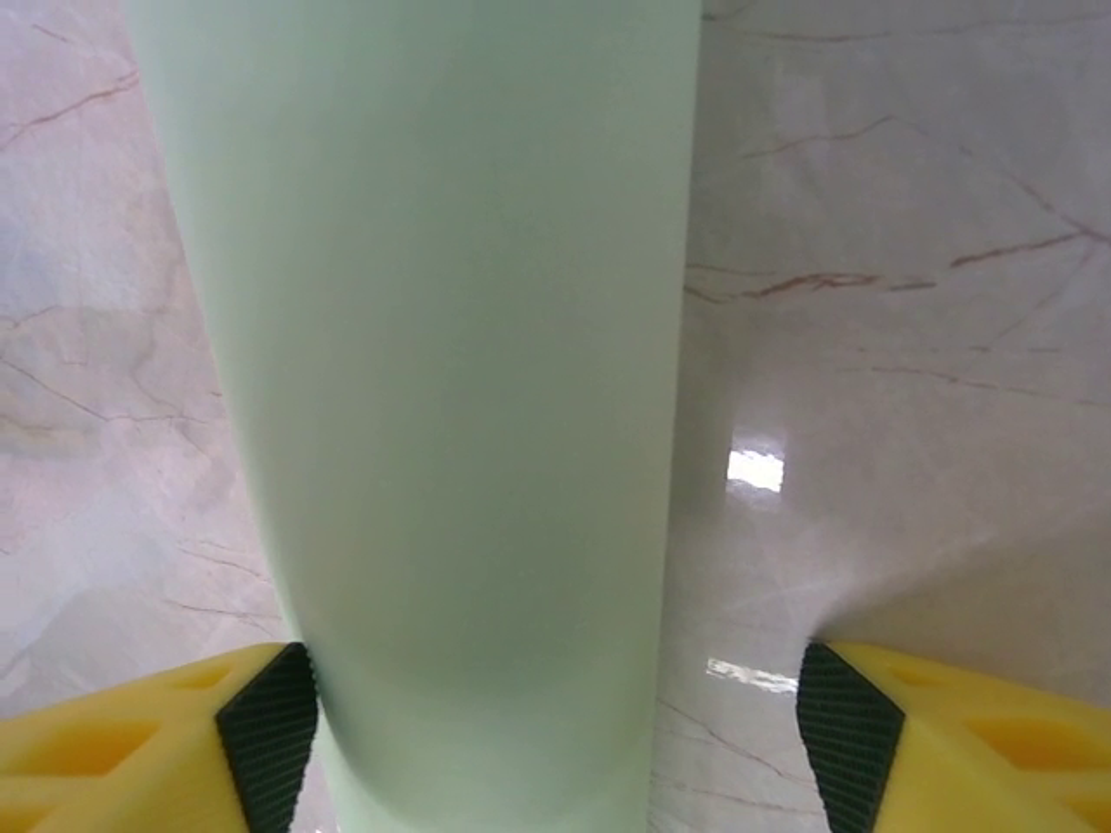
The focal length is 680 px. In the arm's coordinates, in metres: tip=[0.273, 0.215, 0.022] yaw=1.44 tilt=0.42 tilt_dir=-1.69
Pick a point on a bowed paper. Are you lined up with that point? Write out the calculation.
Bowed paper: at (452, 347)
Spot straight below the gripper: (568, 658)
Gap right in the picture ≈ -0.013 m
Gap up in the picture ≈ 0.046 m
Picture right, in the arm's axes = (cos(yaw), sin(yaw)) = (cos(1.44), sin(1.44)) = (0.130, 0.991)
Picture up, in the arm's axes = (-sin(yaw), cos(yaw)) = (-0.991, 0.130)
Move = gap right × picture right + gap up × picture up = -0.013 × (0.130, 0.991) + 0.046 × (-0.991, 0.130) = (-0.047, -0.007) m
New position = tip + move = (0.273, 0.215) + (-0.047, -0.007) = (0.226, 0.208) m
Length of the move = √((-0.047)² + (-0.007)²) = 0.048 m
Lined up (within 0.02 m)? 0.048 ≥ 0.02, so no
